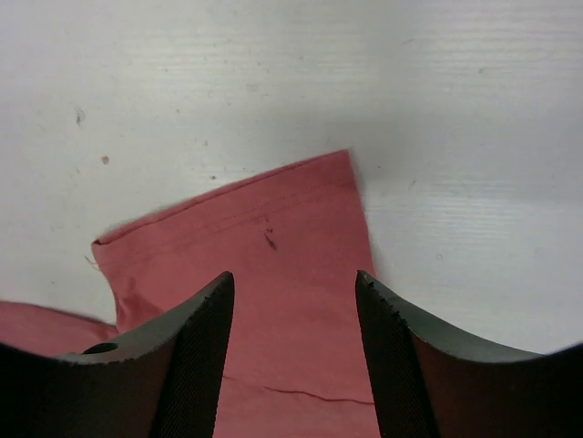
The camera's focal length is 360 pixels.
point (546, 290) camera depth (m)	0.195
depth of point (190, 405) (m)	0.085
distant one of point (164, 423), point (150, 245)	point (150, 245)
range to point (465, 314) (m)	0.212
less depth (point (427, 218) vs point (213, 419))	point (213, 419)
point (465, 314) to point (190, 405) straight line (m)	0.179
